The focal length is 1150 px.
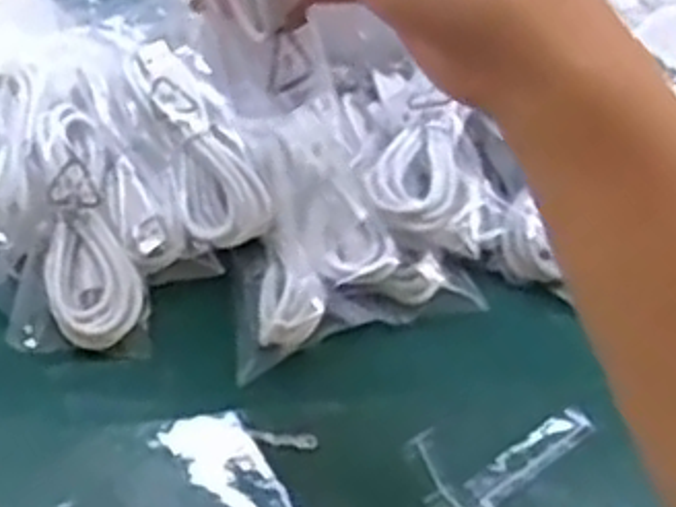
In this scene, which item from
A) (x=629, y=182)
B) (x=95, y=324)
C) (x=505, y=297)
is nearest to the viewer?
(x=629, y=182)

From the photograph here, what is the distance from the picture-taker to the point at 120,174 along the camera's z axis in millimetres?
453

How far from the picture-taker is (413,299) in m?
0.474

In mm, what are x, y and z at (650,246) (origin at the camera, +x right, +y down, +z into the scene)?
(83, -3, 325)

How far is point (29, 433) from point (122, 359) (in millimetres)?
44

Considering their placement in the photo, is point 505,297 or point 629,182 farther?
point 505,297

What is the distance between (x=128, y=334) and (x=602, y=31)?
216 millimetres

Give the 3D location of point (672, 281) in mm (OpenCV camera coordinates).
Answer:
(89, 7, 328)

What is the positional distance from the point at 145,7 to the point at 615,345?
26.2 centimetres

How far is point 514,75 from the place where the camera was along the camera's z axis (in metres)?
0.315

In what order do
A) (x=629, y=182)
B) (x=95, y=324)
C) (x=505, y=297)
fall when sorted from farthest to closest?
1. (x=505, y=297)
2. (x=95, y=324)
3. (x=629, y=182)

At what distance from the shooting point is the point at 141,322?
44.2 cm

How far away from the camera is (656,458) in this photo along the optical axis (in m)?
0.354

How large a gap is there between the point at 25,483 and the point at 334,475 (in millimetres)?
110

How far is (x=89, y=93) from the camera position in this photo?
469 millimetres

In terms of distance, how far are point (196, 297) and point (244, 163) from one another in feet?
0.185

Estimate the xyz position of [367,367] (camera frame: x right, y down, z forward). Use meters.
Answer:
(0.010, 0.043, 0.453)

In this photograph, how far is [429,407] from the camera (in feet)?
1.477

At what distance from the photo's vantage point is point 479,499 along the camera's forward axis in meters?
0.433

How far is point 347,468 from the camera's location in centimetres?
43.0

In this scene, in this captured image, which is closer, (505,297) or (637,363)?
(637,363)
